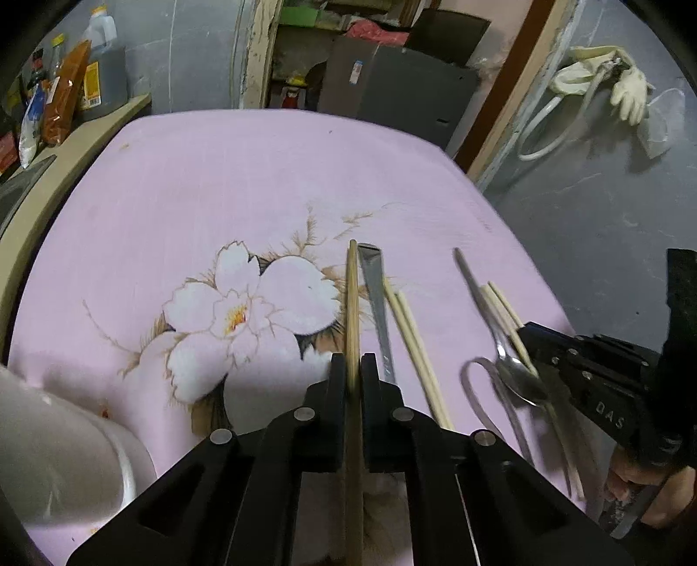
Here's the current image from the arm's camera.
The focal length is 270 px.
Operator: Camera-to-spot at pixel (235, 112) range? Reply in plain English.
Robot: The depth is 10.1 in.
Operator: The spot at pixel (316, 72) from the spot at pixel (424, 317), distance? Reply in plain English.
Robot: Looks like 60.3 in.
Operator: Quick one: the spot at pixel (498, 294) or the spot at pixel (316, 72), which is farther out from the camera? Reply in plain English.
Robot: The spot at pixel (316, 72) is the more distant one.
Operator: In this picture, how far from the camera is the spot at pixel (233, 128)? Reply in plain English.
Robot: 9.2 in from the camera.
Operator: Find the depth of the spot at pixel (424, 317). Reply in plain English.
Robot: 6.5 in or so.
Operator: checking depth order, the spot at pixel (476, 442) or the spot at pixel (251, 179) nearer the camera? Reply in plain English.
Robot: The closer one is the spot at pixel (476, 442).
